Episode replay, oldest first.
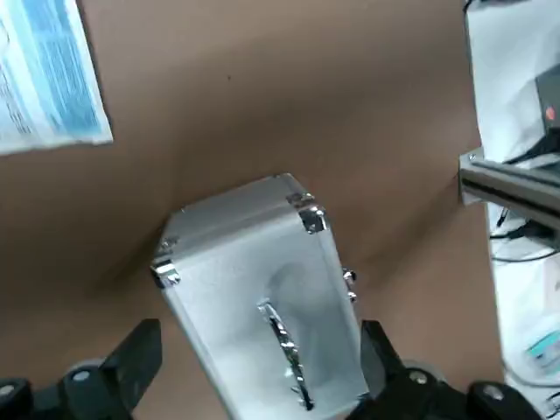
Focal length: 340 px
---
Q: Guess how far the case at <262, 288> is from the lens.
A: 0.300 m
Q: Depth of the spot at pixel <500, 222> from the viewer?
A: 0.527 m
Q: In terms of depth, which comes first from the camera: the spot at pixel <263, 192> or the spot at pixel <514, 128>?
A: the spot at pixel <263, 192>
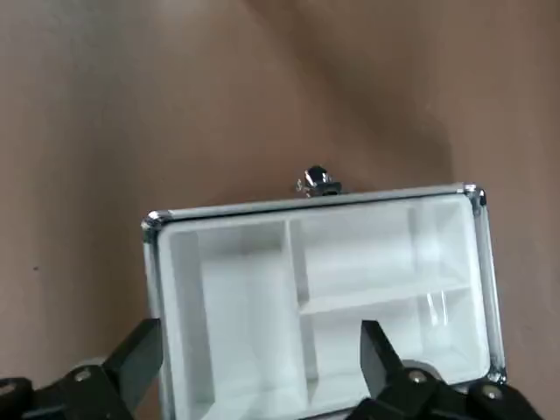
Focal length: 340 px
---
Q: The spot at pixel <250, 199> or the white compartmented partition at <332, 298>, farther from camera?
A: the spot at pixel <250, 199>
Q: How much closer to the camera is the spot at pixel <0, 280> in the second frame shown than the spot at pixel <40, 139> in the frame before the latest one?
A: 0.061 m
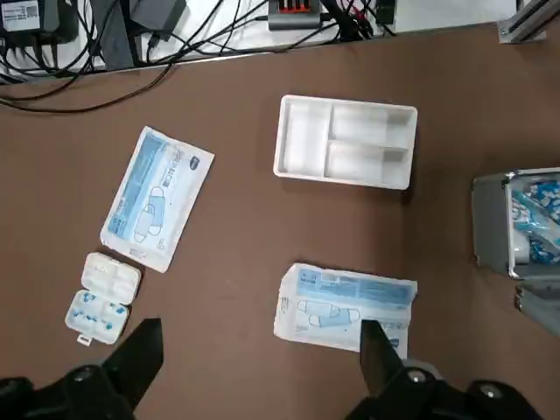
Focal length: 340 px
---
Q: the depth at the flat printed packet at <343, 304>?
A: 0.610 m
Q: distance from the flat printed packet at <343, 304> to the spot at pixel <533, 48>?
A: 0.560 m
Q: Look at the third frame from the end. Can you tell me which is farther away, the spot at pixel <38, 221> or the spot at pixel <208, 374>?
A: the spot at pixel <38, 221>
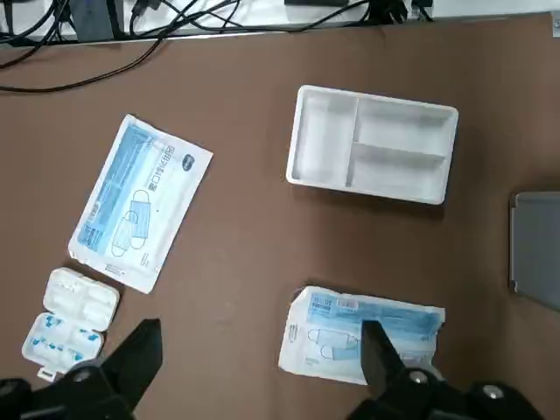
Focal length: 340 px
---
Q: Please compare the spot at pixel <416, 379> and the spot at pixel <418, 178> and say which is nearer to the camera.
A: the spot at pixel <416, 379>
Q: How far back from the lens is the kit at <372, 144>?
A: 0.524 m
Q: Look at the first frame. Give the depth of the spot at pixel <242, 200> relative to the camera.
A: 0.366 m
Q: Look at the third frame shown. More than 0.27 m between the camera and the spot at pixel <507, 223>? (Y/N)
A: Y
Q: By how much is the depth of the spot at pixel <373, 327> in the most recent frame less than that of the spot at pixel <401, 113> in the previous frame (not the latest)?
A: 0.462 m
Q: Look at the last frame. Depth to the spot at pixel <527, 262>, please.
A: 0.487 m
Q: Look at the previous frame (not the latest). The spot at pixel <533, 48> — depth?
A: 0.591 m
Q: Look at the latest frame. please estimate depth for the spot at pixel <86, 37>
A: 0.520 m
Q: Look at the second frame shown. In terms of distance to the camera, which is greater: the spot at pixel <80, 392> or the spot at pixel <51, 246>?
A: the spot at pixel <51, 246>
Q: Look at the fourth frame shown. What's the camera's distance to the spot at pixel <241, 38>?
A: 0.522 m
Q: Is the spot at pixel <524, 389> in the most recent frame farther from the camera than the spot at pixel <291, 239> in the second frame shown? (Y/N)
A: Y
